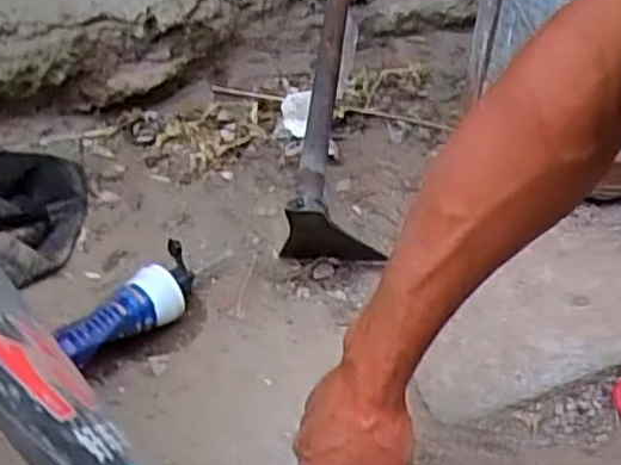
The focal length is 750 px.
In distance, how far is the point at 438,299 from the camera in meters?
0.435

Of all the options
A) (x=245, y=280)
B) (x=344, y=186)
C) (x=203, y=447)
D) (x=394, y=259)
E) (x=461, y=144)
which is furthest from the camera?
(x=344, y=186)

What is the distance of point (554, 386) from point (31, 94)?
67.1cm

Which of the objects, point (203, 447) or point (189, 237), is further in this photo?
point (189, 237)

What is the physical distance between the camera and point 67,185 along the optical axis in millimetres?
876

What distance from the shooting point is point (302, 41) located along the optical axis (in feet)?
3.329

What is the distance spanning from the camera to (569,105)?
358mm

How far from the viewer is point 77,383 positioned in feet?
1.328

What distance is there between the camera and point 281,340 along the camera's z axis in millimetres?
711

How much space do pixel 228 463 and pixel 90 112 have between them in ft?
1.674

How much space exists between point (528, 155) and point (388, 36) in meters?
0.694

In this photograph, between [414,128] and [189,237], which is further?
[414,128]

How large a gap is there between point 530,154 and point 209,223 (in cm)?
52.2

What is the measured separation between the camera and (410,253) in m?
0.432

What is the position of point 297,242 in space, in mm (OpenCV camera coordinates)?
(-10, 10, 739)

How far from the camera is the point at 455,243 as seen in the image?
41.2cm

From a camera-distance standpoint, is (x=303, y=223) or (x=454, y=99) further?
(x=454, y=99)

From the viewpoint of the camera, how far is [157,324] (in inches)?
28.10

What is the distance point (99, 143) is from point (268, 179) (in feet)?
0.697

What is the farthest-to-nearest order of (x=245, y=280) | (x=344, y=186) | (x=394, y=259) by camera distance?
(x=344, y=186), (x=245, y=280), (x=394, y=259)

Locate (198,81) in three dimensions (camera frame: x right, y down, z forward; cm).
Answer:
(-13.8, -19.2, 98.9)

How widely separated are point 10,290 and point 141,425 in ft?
0.839

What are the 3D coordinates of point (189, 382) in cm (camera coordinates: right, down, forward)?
(-10.6, 13.4, 68.7)
